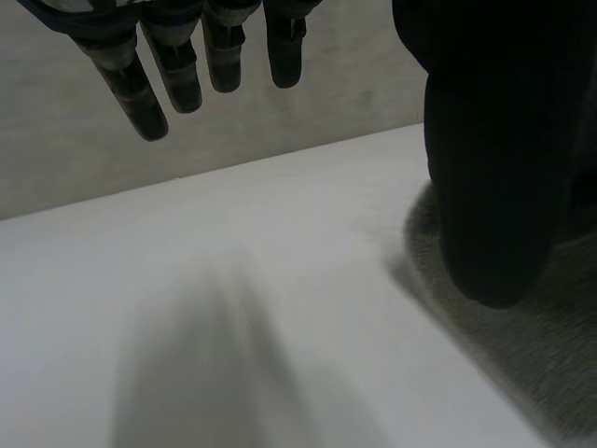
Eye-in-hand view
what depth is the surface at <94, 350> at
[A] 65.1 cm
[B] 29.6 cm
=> B
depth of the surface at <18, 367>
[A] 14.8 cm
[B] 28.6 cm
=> B
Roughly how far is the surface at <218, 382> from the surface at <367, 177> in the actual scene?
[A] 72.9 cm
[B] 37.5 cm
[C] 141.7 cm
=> B
